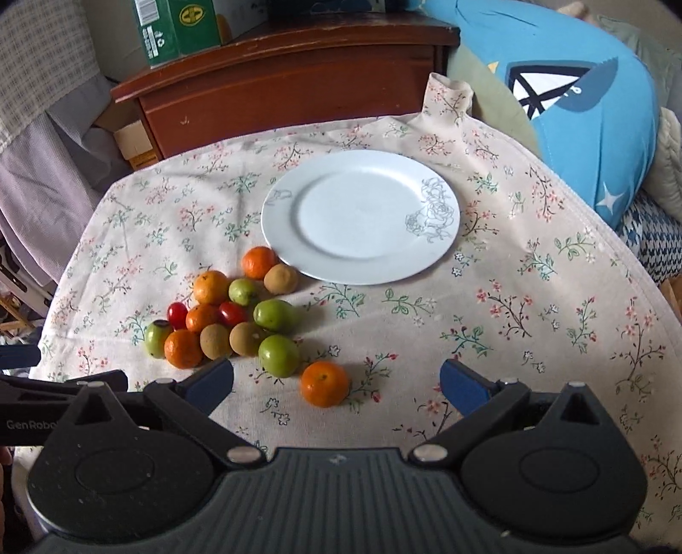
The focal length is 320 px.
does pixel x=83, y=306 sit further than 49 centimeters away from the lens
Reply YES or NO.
NO
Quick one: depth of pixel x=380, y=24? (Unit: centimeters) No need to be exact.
Approx. 30 centimeters
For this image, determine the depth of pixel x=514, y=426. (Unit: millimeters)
Approx. 74 millimeters
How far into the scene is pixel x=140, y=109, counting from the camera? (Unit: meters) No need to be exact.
Approx. 0.36 meters
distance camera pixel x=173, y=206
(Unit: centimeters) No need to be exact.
Approx. 37 centimeters
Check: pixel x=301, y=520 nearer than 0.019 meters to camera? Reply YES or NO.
NO
